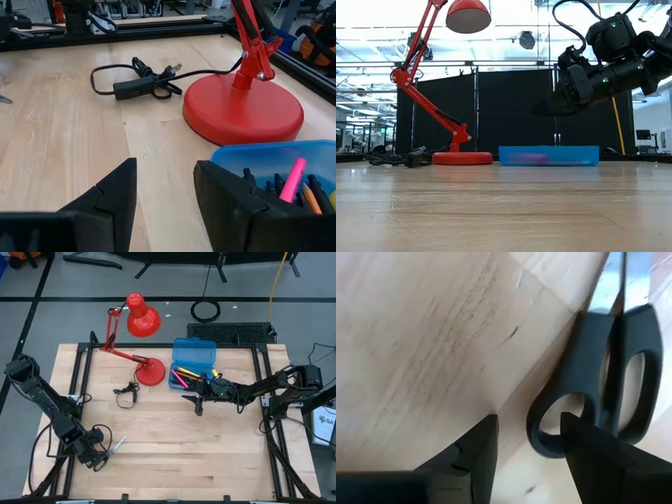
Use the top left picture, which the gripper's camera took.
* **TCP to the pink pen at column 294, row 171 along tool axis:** 0.084 m
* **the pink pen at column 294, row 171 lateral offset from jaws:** right by 0.129 m
